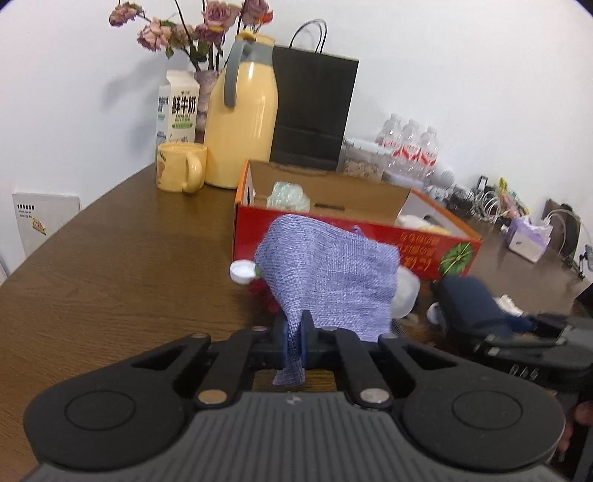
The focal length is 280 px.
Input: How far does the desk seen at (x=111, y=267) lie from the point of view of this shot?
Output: Roughly 25.1 cm.
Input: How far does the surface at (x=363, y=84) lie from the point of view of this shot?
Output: Roughly 66.4 cm.
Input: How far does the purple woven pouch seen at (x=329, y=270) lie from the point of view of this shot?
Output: Roughly 17.9 cm.
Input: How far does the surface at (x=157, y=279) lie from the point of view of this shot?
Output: Roughly 25.3 cm.
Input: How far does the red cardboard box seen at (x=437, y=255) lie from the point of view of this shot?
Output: Roughly 32.2 cm.
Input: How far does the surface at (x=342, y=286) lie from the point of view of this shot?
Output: Roughly 18.5 cm.
